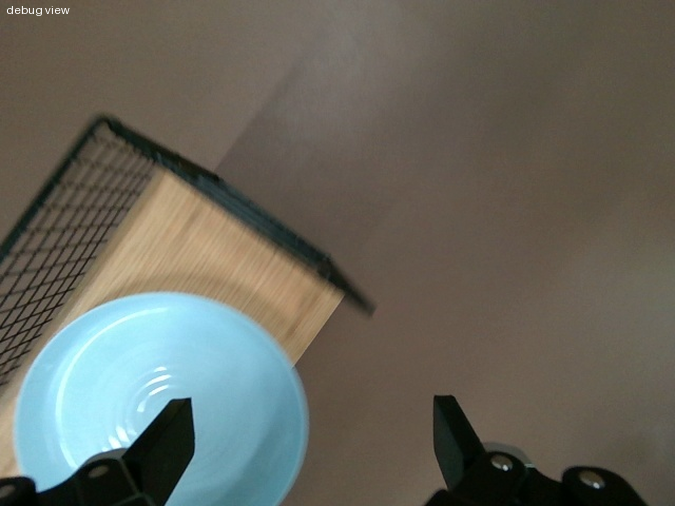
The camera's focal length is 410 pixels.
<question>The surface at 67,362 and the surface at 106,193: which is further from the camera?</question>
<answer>surface at 106,193</answer>
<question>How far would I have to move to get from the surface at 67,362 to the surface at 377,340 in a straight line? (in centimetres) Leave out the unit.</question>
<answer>30.3</answer>
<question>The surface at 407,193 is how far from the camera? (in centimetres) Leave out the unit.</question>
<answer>45.0</answer>
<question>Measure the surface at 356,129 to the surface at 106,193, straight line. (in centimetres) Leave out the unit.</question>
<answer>26.7</answer>
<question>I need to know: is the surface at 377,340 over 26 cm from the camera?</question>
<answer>yes</answer>
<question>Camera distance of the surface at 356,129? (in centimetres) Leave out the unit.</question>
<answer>43.7</answer>
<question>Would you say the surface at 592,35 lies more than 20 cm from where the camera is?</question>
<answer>yes</answer>
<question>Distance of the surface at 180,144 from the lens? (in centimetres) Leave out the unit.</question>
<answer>41.8</answer>
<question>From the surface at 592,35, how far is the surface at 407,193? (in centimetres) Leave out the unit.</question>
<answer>27.6</answer>
